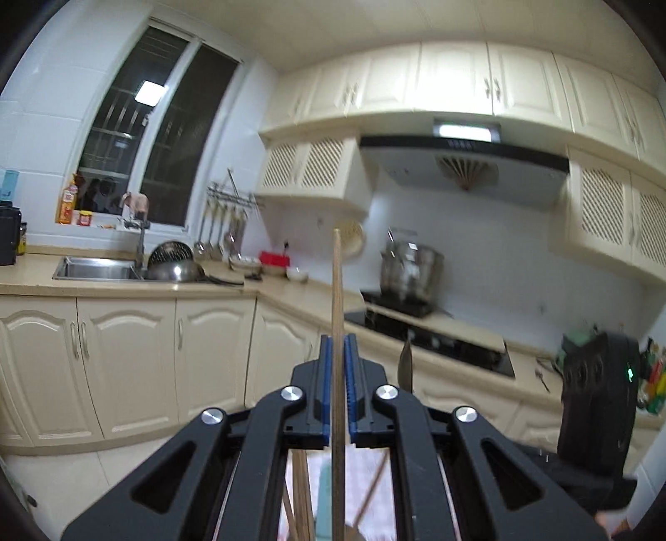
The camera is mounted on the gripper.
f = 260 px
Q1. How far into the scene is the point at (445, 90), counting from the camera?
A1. 853 mm.

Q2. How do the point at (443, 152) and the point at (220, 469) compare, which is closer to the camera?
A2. The point at (220, 469).

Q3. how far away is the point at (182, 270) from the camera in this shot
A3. 1023 mm.

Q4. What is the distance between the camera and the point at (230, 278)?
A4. 1285 mm.

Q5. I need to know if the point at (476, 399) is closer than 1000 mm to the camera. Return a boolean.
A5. True

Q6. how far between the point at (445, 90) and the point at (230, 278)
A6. 1426 mm.

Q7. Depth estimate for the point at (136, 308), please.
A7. 736 mm.

